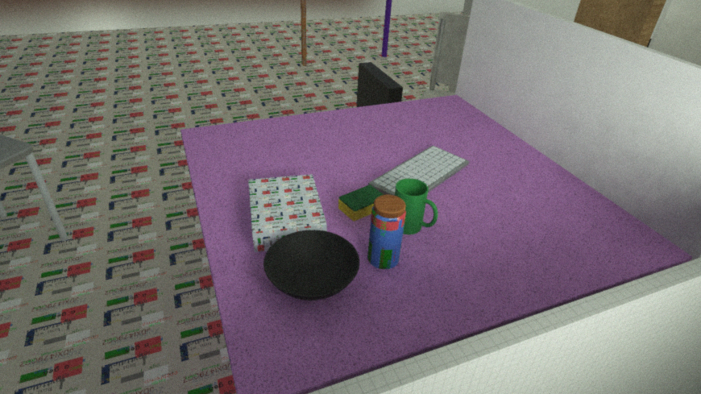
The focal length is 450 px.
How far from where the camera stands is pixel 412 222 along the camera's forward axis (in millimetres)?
1015

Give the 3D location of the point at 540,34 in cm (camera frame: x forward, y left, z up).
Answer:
(130.7, -55.6, 47.7)

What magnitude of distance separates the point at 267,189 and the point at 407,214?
33.3 centimetres

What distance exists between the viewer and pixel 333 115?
1.537 metres

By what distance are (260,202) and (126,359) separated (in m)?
0.909

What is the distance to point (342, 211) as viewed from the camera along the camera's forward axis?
1088 mm

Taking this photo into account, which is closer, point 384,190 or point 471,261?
point 471,261

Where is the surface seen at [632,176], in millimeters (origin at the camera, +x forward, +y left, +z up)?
(1117, -709, 51)

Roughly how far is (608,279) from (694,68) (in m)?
0.482

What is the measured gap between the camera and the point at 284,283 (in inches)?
34.59

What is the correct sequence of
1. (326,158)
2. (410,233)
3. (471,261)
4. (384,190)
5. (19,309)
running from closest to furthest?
(471,261) < (410,233) < (384,190) < (326,158) < (19,309)

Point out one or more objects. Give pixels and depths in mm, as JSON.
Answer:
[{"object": "keyboard", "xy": [422, 168], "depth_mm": 1244}, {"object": "bowl", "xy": [311, 264], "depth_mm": 934}, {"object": "mug", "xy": [415, 204], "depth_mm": 984}, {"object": "box", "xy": [284, 208], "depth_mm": 999}]

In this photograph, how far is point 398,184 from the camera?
102.0cm

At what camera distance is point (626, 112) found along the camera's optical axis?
1.102 metres

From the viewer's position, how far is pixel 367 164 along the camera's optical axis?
1.281 m

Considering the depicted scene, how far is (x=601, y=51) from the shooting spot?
113.4 cm

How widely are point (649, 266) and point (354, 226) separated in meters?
0.658

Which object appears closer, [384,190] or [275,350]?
[275,350]
